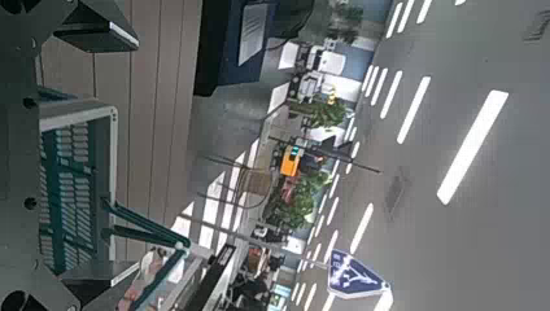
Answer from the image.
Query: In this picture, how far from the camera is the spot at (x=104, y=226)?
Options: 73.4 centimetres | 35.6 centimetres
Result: 35.6 centimetres
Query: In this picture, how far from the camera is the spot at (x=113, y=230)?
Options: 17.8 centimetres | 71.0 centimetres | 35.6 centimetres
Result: 35.6 centimetres
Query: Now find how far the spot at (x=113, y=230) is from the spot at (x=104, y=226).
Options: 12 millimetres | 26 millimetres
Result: 12 millimetres
